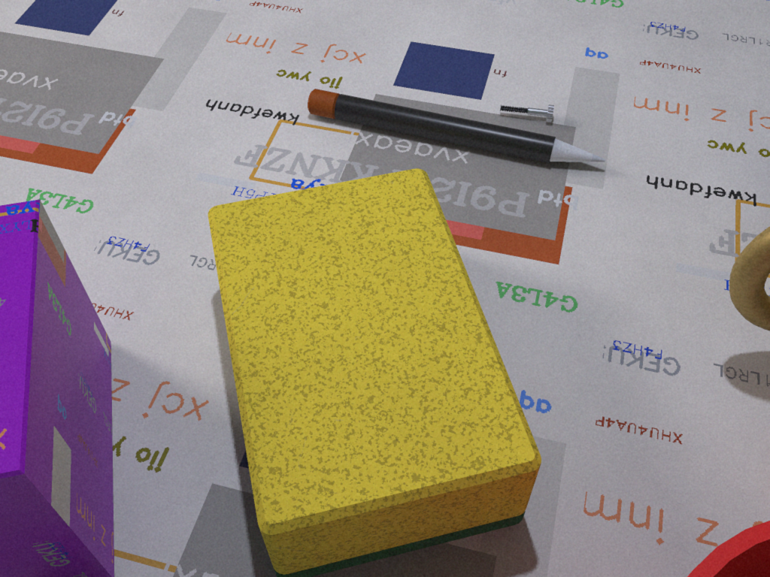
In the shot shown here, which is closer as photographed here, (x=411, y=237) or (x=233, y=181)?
(x=411, y=237)

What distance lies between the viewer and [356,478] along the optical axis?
206 millimetres

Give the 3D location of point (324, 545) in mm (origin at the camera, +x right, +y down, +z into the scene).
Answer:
(-16, 67, 213)

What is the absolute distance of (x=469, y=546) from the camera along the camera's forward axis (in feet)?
0.773

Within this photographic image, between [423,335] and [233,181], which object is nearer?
[423,335]

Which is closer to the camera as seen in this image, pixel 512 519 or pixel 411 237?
pixel 512 519

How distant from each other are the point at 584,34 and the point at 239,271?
0.225m

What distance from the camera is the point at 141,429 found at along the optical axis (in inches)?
10.23

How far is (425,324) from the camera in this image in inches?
9.26

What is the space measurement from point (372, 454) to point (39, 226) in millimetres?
108

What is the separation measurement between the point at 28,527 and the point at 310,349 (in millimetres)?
83

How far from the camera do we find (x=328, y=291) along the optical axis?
0.243 metres

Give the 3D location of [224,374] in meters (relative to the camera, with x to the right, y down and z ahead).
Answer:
(-0.054, 0.029, 0.272)

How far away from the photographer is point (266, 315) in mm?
238

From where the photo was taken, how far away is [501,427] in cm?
21.5

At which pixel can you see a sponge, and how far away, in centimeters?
[365, 376], 22.5 centimeters

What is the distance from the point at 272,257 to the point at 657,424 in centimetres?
13.3

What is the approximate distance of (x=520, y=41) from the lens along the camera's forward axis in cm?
38.1
